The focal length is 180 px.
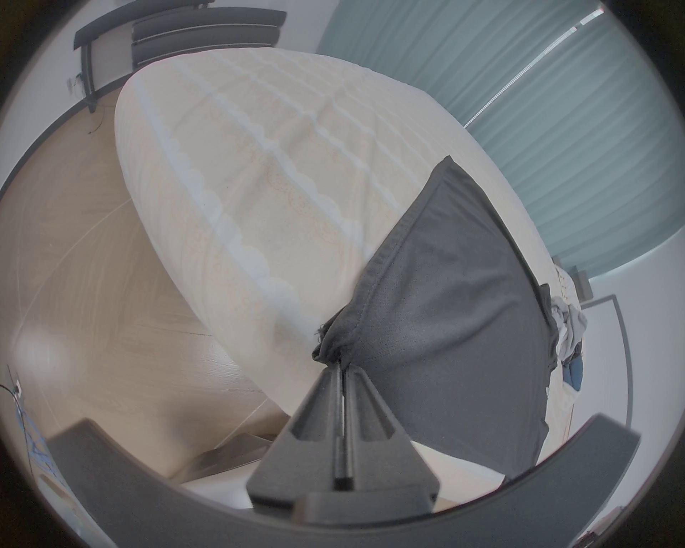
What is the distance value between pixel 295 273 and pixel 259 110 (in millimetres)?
192

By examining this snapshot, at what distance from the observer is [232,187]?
117 millimetres

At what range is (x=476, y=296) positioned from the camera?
189mm

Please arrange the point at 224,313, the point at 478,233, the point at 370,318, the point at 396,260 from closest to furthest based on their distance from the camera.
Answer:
the point at 224,313 < the point at 370,318 < the point at 396,260 < the point at 478,233

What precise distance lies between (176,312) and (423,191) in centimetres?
61.0

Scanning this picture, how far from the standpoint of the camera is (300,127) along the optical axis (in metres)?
0.166

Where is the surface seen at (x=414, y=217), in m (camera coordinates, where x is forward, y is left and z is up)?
(0.186, -0.079, 0.061)

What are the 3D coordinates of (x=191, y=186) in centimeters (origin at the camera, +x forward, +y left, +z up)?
(10.5, 11.0, 6.5)

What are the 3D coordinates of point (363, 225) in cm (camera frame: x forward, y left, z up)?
(15.6, -1.9, 4.2)

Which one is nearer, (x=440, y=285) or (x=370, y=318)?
(x=370, y=318)

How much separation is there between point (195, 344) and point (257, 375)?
0.439 m

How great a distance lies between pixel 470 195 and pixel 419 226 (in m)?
0.200

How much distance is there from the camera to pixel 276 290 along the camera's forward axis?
112 millimetres

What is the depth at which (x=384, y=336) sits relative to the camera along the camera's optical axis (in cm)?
12.9

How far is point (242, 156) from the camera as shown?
12.8 cm

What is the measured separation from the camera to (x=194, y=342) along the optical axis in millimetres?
387

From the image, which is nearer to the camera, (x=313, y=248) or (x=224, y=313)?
(x=224, y=313)

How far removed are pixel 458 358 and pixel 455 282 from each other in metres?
0.079

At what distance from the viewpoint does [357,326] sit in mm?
119

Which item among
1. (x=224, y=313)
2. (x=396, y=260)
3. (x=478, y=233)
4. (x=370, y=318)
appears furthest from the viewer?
(x=478, y=233)

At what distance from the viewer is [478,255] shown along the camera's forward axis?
0.720 feet

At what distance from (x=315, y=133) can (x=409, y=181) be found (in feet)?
0.424

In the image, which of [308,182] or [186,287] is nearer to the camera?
[186,287]
